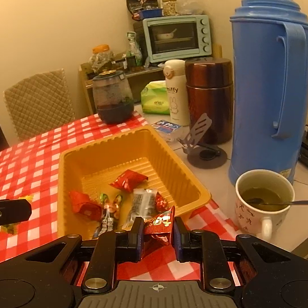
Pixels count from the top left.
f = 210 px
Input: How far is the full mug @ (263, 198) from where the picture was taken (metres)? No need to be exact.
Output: about 0.29 m
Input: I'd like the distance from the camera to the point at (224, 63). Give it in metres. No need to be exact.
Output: about 0.41 m
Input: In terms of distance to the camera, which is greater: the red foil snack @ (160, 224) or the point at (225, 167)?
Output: the point at (225, 167)
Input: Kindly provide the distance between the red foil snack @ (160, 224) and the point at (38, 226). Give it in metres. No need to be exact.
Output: about 0.34 m
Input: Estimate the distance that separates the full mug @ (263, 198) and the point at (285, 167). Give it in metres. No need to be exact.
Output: about 0.07 m
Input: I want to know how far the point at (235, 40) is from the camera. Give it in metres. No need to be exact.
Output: about 0.27 m
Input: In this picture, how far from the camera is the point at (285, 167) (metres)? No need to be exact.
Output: about 0.30 m
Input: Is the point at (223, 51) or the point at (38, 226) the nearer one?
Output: the point at (38, 226)
